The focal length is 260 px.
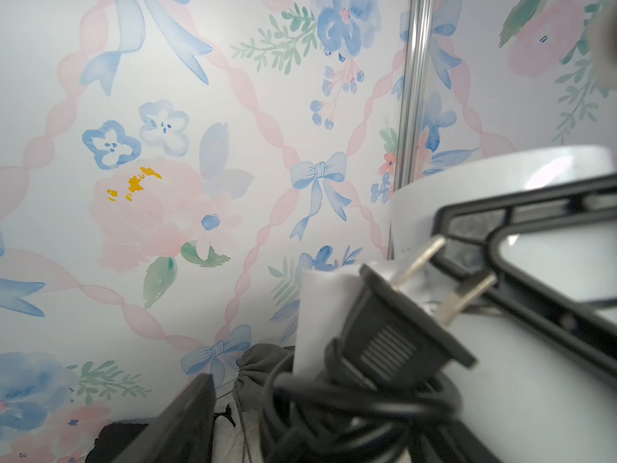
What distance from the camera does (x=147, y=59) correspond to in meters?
0.365

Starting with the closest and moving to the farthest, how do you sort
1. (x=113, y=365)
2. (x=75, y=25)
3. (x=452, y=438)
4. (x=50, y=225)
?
(x=452, y=438) < (x=75, y=25) < (x=50, y=225) < (x=113, y=365)

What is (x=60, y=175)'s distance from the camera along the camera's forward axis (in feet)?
1.150

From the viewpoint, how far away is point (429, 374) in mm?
67

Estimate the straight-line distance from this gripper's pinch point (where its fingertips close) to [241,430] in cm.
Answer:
47.7

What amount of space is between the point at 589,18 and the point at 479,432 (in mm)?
559

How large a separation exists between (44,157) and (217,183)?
218 mm

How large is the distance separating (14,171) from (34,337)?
0.219 m

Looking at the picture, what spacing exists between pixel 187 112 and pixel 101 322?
340 millimetres

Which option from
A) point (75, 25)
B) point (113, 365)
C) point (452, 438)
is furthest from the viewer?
point (113, 365)

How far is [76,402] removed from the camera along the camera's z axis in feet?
1.381

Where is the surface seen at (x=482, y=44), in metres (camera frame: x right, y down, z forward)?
(0.320, -0.322, 0.479)

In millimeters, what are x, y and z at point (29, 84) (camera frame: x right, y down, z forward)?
(-339, -167, 319)

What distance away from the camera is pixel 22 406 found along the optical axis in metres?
0.385

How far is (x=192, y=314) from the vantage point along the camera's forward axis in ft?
1.597

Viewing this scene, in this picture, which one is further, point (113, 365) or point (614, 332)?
point (113, 365)

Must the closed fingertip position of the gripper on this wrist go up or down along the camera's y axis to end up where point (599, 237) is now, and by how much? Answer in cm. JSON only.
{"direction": "up", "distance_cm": 5.0}

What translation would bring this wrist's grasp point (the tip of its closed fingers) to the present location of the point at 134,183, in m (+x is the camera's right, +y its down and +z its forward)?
(-0.262, -0.119, 0.298)

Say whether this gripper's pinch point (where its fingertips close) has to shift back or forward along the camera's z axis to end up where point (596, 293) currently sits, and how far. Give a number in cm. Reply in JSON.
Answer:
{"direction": "back", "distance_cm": 2.4}

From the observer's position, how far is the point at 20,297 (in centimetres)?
35.6

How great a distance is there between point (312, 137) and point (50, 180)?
1.343 feet

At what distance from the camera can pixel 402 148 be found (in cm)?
64.3

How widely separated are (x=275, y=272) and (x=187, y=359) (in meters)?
0.231

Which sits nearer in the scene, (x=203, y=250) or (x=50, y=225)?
(x=50, y=225)

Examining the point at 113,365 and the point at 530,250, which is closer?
the point at 530,250

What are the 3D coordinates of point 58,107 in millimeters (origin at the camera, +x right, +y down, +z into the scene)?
(-320, -149, 336)

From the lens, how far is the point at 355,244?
0.667 metres
